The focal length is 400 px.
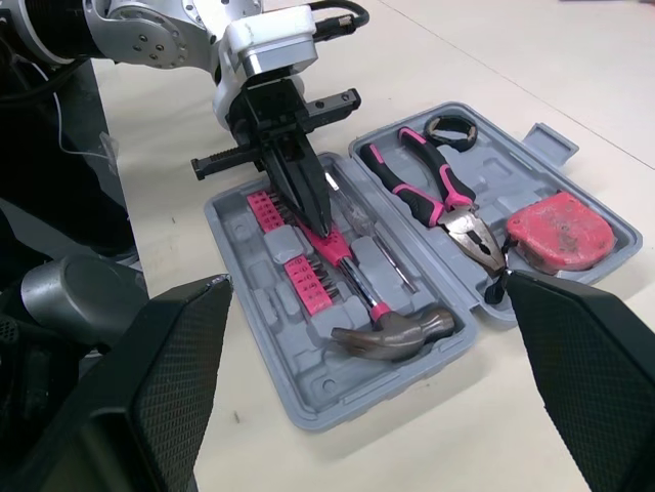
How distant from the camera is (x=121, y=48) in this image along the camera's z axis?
287 millimetres

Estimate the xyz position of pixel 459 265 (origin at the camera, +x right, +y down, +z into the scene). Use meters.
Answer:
(0.088, 0.013, 0.261)

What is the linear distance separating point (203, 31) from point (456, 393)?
283mm

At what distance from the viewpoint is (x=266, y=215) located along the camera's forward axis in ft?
1.000

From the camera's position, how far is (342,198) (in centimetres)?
31.3

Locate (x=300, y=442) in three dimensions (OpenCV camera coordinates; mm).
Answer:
(-13, 108, 220)

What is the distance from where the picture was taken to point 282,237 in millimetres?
288

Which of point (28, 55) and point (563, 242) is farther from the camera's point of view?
point (28, 55)

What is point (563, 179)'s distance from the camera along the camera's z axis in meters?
0.289

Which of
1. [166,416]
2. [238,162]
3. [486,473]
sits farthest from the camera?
[238,162]

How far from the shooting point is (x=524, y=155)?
0.313 meters

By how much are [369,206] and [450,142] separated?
0.101m

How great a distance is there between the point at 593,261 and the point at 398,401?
147 mm

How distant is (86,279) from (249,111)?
24.5 cm

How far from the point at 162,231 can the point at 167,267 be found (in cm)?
4.0

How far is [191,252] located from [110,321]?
0.134 m

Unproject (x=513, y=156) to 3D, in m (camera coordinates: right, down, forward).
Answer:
(0.151, -0.072, 0.318)

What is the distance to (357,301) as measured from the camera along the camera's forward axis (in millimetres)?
253

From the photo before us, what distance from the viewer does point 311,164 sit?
0.884 ft

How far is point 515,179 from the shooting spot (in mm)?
306

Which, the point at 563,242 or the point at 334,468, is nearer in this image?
the point at 334,468

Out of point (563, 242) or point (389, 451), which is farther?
point (563, 242)

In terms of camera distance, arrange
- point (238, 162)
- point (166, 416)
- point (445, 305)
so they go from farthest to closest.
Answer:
point (238, 162), point (445, 305), point (166, 416)
